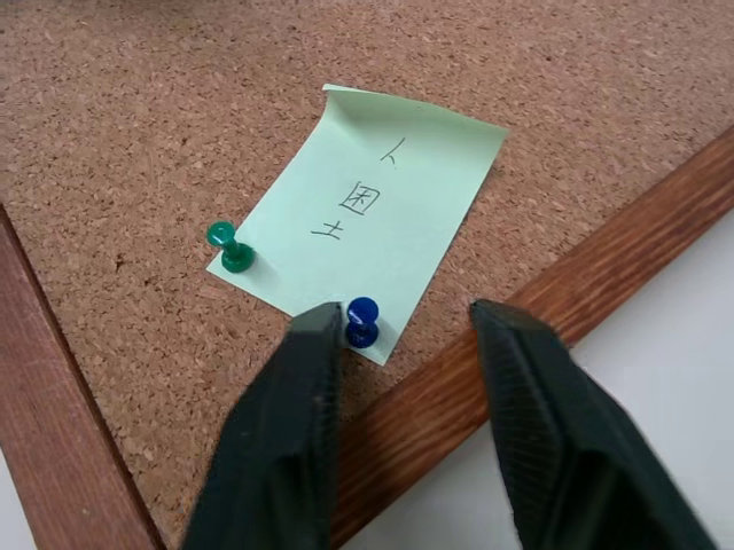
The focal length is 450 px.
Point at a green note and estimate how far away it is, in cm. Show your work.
Pixel: (367, 218)
Endpoints: (290, 164), (446, 249)
Apparent size = sqrt((446 - 290)**2 + (249 - 164)**2) = 178 px
Real size ~ 5.1 cm
Distance from the camera = focal length * real size / apparent size = 450 * 5.1 / 178 = 12.9 cm
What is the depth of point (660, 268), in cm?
11.5
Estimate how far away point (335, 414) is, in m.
0.074
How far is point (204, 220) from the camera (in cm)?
12.1
